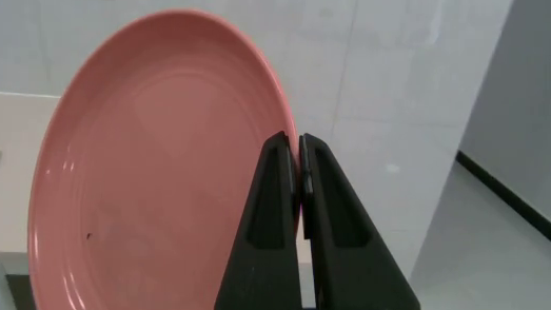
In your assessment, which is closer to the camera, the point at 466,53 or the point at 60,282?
the point at 60,282

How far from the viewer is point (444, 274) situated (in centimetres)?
138.9

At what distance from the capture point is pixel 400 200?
1199 millimetres

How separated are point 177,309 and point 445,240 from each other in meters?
1.623

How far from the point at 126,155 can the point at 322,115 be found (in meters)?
0.882

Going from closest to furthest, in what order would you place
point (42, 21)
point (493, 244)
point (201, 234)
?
point (201, 234) → point (42, 21) → point (493, 244)

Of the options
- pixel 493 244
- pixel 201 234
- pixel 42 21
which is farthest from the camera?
pixel 493 244

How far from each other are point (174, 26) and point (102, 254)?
0.389 ft

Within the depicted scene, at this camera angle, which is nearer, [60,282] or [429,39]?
[60,282]

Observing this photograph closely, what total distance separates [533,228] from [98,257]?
1.974 metres

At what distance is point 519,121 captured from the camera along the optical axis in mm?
1793

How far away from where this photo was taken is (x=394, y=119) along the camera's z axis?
1038 mm

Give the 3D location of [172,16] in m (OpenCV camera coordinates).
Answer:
(-0.045, -0.060, 0.149)

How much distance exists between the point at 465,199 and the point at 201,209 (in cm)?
190.7

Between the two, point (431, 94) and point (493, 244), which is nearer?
point (431, 94)

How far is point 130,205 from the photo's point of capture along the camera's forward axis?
0.172 meters

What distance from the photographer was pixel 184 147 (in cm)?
16.1

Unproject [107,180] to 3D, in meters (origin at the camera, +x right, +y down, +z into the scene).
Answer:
(-0.088, 0.013, 0.177)

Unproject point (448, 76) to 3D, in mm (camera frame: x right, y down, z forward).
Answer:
(484, -221, 974)

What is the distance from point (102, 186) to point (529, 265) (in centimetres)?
178.1

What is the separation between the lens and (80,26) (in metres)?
0.873

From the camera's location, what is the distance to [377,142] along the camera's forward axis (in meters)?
1.077

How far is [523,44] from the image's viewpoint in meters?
1.748
